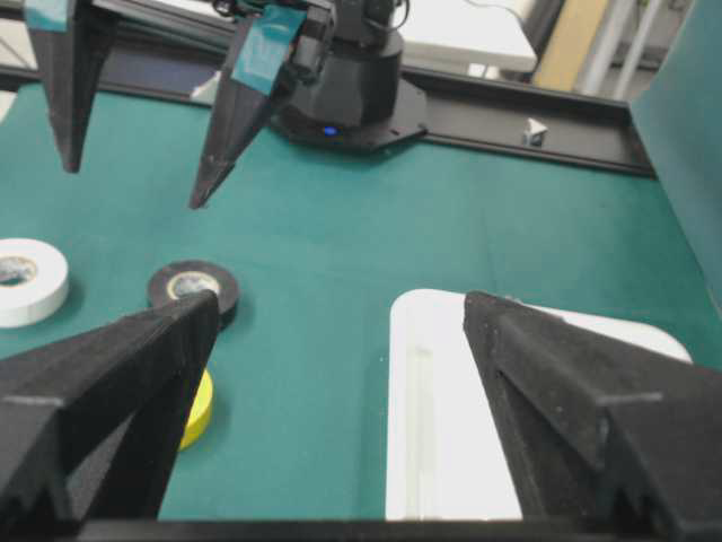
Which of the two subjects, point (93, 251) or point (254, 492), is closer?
point (254, 492)

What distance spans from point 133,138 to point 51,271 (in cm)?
23.2

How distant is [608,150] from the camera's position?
0.858m

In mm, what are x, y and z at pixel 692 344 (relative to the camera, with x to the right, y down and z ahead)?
(276, 52, 607)

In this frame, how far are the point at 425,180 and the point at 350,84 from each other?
12.1cm

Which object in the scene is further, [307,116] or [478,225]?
[307,116]

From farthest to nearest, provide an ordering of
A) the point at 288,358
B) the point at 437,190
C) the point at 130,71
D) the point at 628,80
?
the point at 628,80 → the point at 130,71 → the point at 437,190 → the point at 288,358

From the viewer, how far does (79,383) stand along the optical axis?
9.6 cm

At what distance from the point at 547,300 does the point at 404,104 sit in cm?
30.8

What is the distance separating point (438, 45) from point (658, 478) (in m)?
1.313

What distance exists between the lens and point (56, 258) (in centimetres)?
53.3

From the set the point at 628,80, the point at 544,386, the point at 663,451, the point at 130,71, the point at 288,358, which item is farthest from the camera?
the point at 628,80

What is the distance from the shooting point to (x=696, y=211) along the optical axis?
717 mm

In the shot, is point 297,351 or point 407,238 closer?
point 297,351

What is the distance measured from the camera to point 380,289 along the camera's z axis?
594 mm

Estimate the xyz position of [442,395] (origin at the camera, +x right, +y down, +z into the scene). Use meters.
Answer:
(0.059, 0.079, 0.511)

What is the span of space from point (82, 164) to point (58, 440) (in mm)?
625

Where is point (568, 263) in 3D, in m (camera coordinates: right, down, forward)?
(0.191, -0.017, 0.668)

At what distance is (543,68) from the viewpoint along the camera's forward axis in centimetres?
280.7

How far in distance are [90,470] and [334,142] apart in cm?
63.1

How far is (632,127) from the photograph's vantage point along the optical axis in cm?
92.3

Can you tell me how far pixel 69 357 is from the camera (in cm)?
10.6

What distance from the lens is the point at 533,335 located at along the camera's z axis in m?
0.115
